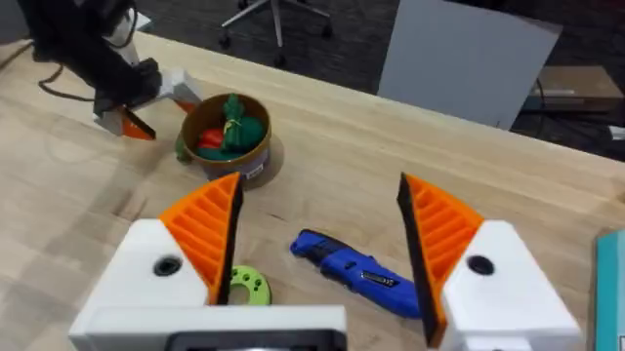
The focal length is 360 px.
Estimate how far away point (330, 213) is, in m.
0.589
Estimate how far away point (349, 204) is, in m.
0.597
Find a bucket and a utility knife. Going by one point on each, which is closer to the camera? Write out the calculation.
Bucket: pixel (227, 136), depth: about 55.1 cm
Utility knife: pixel (356, 273), depth: about 49.6 cm
Depths: 49.6 < 55.1
Answer: utility knife
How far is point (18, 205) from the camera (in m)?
0.589
